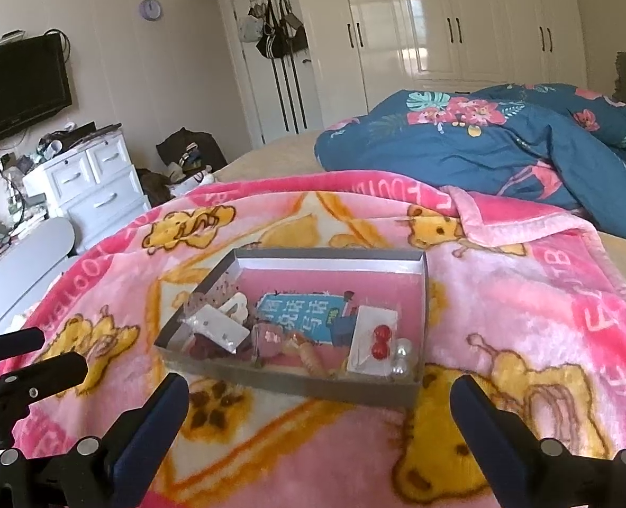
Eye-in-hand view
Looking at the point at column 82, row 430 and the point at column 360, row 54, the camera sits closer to the point at column 82, row 430.
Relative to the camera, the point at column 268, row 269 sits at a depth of 1.7 ft.
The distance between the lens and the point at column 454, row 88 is 7.3 ft.
